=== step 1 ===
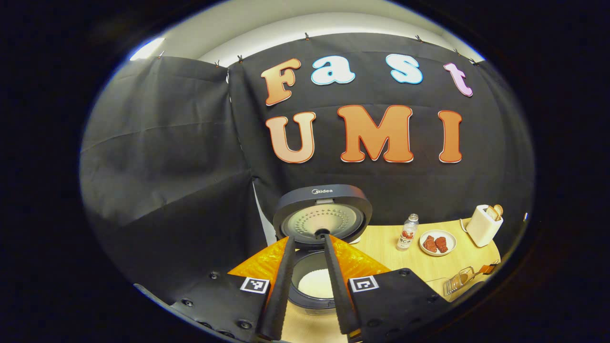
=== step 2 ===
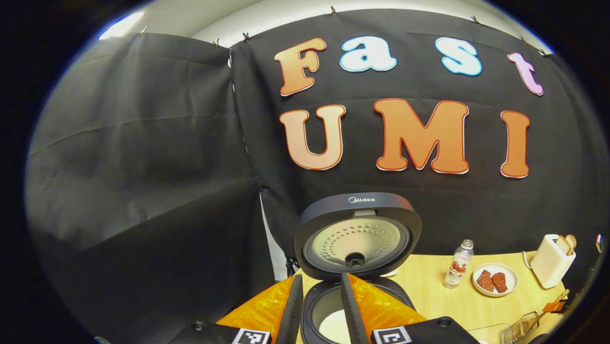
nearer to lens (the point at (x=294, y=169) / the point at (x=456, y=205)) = The point at (x=456, y=205)
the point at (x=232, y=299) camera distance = 82.6 cm
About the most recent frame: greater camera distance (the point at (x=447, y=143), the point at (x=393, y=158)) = The point at (x=393, y=158)
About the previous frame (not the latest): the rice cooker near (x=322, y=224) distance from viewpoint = 36.6 cm
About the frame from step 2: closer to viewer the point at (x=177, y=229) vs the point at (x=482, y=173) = The point at (x=482, y=173)
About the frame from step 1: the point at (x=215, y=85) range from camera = 80.1 cm
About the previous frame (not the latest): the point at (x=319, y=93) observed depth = 70.7 cm
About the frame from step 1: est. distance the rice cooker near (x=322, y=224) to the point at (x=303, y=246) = 11.1 cm
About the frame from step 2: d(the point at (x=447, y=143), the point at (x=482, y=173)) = 18.1 cm
